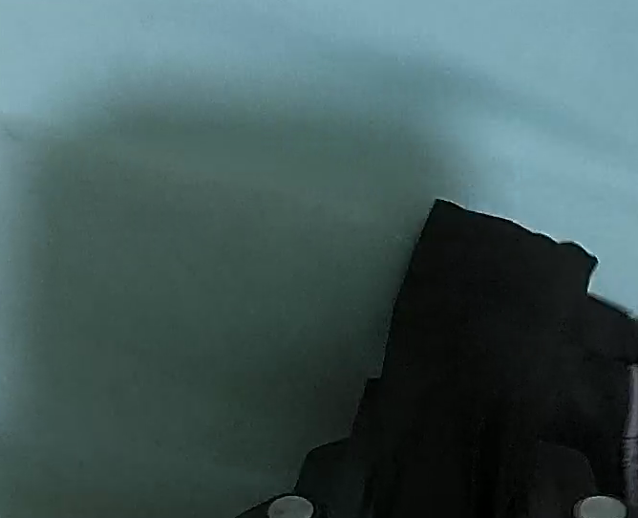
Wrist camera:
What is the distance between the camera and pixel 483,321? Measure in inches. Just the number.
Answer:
5.1
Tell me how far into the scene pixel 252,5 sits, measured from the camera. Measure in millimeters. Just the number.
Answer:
147
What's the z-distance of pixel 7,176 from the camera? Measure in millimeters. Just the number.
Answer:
131
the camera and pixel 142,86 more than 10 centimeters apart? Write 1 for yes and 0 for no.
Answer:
1
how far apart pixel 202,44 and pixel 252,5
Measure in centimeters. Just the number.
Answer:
1.8
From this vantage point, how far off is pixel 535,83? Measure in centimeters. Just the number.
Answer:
15.9
